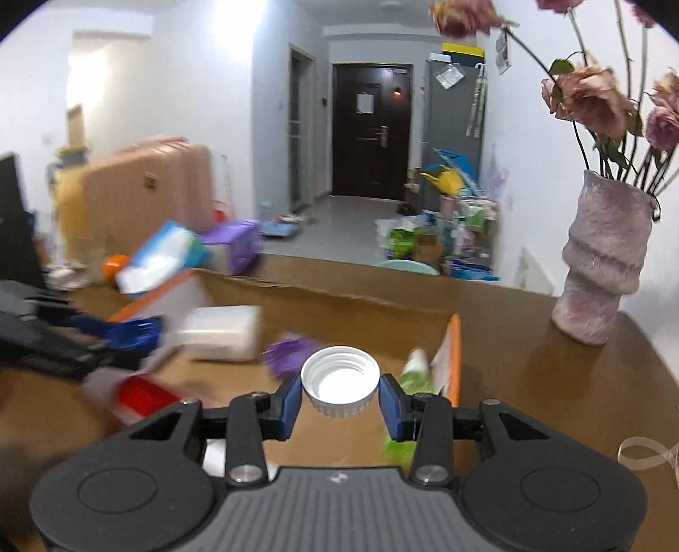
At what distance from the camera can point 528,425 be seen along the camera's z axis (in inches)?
2.78

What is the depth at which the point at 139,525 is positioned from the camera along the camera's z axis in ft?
0.116

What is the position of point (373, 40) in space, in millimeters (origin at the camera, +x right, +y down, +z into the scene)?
(459, -3773, 3277)

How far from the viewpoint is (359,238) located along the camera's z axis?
3.088 metres

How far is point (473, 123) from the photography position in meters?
2.269

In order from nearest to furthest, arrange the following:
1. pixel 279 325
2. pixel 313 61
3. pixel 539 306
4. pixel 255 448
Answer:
pixel 255 448, pixel 279 325, pixel 539 306, pixel 313 61

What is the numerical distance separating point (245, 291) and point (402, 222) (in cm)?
244.2

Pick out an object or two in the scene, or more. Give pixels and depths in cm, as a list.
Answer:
- white screw cap [340,380]: 14.4 cm

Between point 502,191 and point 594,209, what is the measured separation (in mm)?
1633

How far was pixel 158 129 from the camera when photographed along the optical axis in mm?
2470

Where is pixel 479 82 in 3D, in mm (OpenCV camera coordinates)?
(1204, -1953, 2036)

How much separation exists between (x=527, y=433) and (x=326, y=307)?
0.285 metres

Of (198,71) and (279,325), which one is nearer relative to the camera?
(279,325)

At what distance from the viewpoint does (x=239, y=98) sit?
220.5 cm

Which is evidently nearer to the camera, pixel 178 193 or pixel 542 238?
pixel 178 193

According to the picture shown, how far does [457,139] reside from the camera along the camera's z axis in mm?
2389

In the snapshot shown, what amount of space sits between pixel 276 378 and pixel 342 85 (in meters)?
4.800

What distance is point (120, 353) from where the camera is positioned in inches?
7.96
